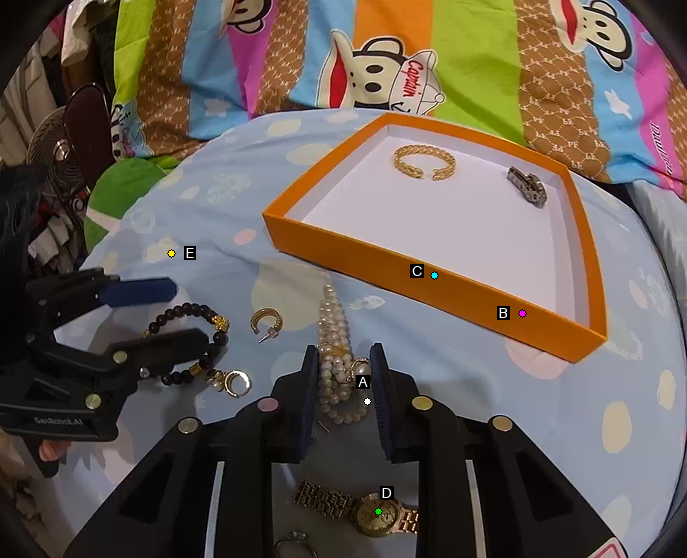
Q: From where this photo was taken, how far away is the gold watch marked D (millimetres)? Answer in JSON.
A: {"answer_mm": 81}
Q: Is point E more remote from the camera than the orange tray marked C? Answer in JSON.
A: {"answer": true}
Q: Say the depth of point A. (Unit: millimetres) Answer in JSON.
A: {"answer_mm": 115}
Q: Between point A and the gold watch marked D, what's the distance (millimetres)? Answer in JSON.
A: {"answer_mm": 53}
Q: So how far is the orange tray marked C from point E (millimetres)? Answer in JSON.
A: {"answer_mm": 205}
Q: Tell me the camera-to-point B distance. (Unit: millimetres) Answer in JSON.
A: {"answer_mm": 105}
